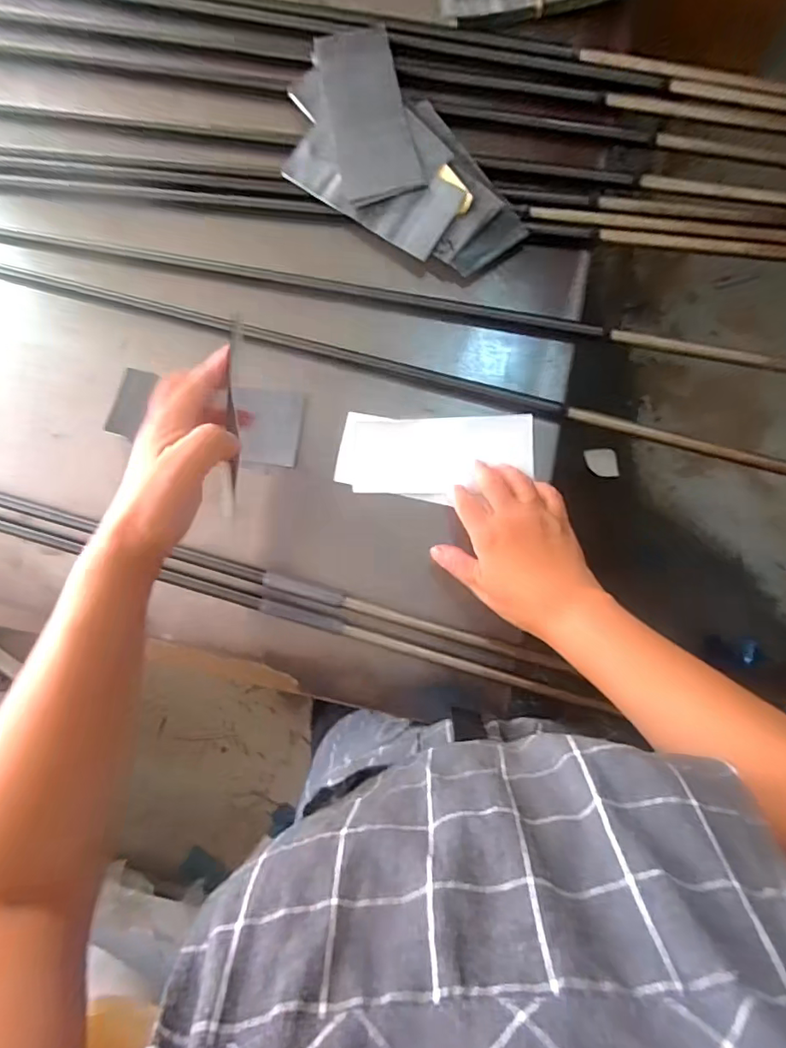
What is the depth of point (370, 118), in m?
0.47
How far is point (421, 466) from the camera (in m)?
0.47
